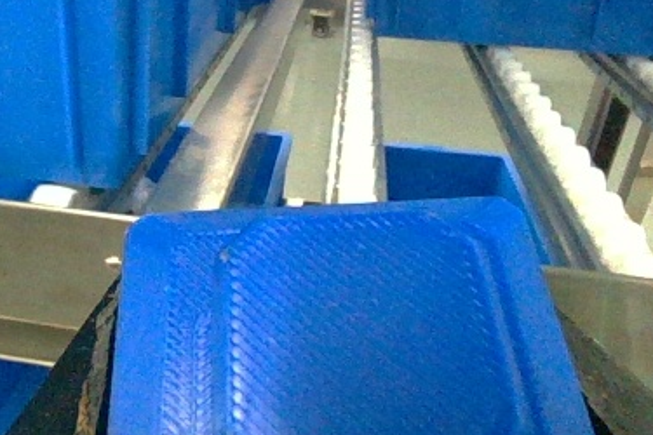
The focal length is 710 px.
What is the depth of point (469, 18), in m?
0.75
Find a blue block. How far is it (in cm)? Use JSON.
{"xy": [356, 369], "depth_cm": 6.5}
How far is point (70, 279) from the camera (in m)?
0.35
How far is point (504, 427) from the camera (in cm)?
6.3
